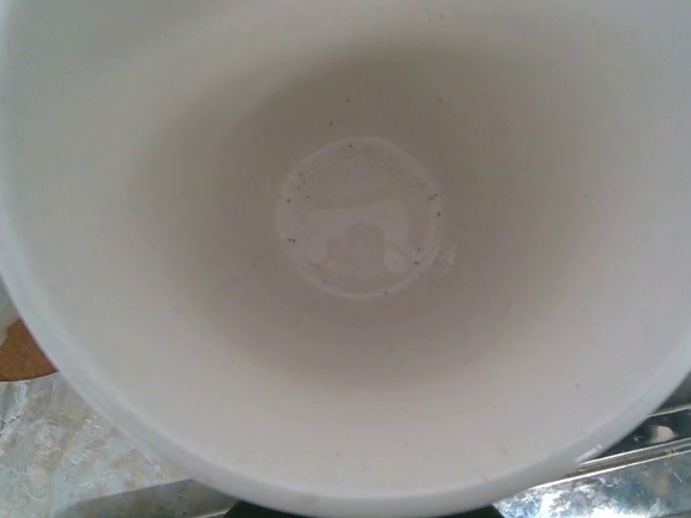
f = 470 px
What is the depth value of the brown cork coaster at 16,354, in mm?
It's 154 mm away.
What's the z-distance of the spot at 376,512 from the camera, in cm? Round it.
About 5 cm.
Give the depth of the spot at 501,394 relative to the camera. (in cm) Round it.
Its depth is about 6 cm.
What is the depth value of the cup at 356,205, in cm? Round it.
Its depth is about 14 cm.
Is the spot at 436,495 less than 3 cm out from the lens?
No.
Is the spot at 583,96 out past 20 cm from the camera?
No.
